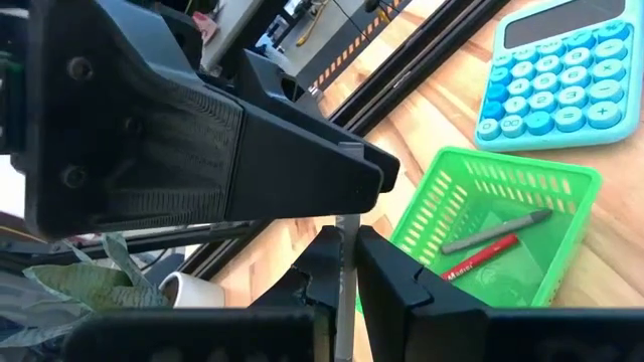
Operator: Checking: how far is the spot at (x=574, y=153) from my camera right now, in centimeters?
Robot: Around 25.5 cm.
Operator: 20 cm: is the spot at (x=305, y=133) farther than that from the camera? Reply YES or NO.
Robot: NO.
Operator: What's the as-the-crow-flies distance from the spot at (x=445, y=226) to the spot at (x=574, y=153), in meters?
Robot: Around 0.114 m.
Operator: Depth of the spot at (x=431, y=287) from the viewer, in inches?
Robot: Around 2.6 in.
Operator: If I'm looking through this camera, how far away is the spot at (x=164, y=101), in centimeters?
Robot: Around 7.9 cm.
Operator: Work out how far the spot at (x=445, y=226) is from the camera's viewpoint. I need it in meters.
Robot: Around 0.291 m.
